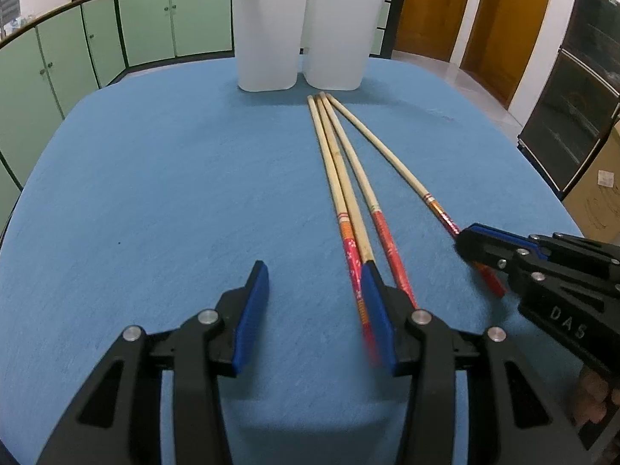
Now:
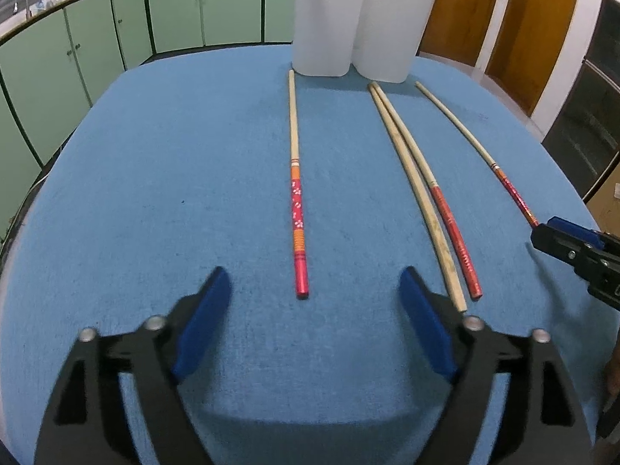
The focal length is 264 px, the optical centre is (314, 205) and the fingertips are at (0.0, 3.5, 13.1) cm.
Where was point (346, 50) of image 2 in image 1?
[292, 59]
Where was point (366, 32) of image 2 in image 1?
[312, 38]
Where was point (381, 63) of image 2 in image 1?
[331, 70]
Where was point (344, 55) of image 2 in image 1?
[290, 65]
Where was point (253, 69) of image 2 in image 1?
[200, 87]
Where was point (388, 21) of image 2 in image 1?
[336, 25]
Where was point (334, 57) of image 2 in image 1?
[278, 68]
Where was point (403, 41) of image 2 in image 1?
[353, 45]
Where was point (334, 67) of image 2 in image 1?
[279, 79]
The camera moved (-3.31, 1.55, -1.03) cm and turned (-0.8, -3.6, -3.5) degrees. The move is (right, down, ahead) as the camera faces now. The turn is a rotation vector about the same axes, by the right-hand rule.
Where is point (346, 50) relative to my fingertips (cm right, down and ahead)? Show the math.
Same point in image 1: (292, 59)
Lens distortion: too large to triangulate
Depth by eye: about 24.9 cm
Right of the camera: about 3.4 cm
Down from the camera: about -16.8 cm
From the fingertips = (right, down, depth) - fingertips = (3.4, -16.8, 24.9) - (0.0, 3.5, 13.1) = (3.4, -20.3, 11.8) cm
Is that point where the fingertips would close? no
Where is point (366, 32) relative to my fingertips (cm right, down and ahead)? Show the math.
Same point in image 1: (312, 38)
Lens distortion: too large to triangulate
Depth by eye: about 23.6 cm
Right of the camera: about 5.5 cm
Down from the camera: about -18.7 cm
From the fingertips = (right, down, depth) - fingertips = (5.5, -18.7, 23.6) - (0.0, 3.5, 13.1) = (5.5, -22.2, 10.5) cm
Is that point where the fingertips would close? no
